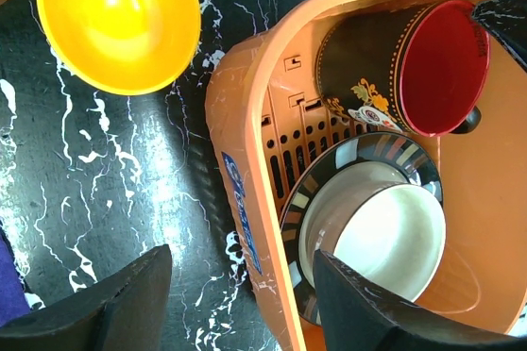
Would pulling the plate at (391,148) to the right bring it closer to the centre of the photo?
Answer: No
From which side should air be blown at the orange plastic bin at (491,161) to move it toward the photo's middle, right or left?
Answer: Right
